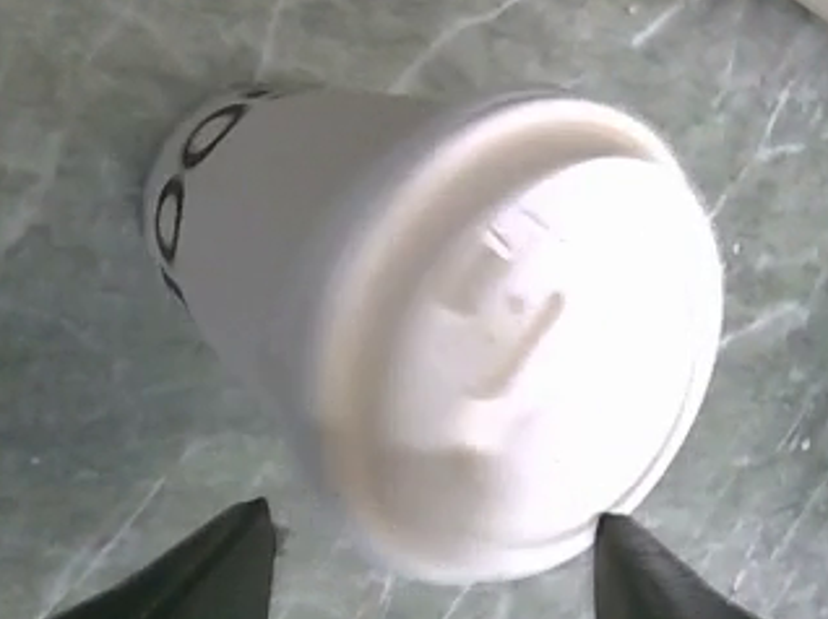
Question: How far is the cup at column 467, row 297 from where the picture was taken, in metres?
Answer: About 0.153 m.

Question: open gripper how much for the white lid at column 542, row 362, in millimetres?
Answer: About 80 mm.

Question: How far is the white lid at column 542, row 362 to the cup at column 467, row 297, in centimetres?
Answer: About 1.9 cm.

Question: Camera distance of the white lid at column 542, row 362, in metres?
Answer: About 0.164 m.

